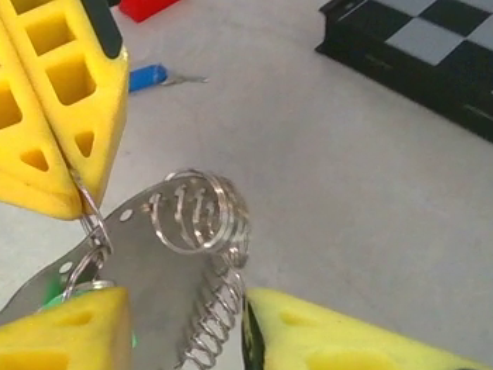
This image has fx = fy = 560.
Estimate depth: the blue key at pixel (147, 78).
A. 17.7 inches
B. 5.0 inches
C. 9.4 inches
A
Sideways distance, fingertips to the blue key at pixel (147, 78)?
A. left 1.1 inches
B. right 1.1 inches
A
